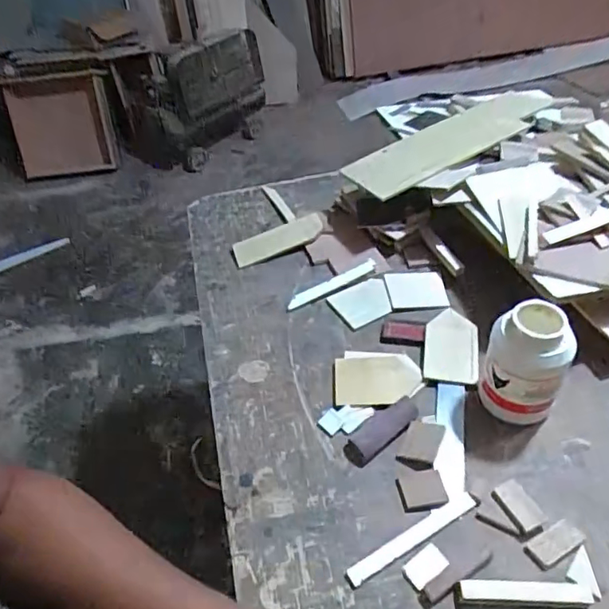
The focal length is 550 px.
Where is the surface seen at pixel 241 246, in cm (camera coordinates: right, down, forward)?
(-11.5, -10.5, 99.7)

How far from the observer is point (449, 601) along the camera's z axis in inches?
22.93

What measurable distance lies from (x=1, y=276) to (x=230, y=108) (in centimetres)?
124.1

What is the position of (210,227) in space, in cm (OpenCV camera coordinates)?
(-18.2, -14.9, 106.3)

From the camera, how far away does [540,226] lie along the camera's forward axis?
79.6 centimetres

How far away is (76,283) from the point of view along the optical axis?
2045 millimetres

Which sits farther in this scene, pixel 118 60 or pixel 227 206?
pixel 118 60

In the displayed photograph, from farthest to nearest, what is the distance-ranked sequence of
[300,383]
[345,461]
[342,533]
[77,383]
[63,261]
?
[63,261]
[77,383]
[300,383]
[345,461]
[342,533]

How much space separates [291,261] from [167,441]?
93.2cm

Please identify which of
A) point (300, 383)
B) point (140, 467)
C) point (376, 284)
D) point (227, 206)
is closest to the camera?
point (300, 383)

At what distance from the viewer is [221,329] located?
88.8 centimetres

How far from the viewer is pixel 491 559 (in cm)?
60.7

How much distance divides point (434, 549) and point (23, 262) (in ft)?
6.289

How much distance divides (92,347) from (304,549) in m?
1.458

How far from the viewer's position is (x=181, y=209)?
2.269 m

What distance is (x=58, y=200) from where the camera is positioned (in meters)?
2.251

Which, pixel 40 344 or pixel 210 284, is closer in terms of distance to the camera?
pixel 210 284

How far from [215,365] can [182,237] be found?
147.1 cm

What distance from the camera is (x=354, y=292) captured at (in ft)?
2.979

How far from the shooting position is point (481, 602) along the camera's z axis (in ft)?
1.881

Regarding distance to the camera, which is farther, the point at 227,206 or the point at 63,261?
the point at 63,261

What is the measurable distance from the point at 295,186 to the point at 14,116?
6.289 feet

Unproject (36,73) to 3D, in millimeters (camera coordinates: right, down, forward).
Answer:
(-1136, -978, 2323)
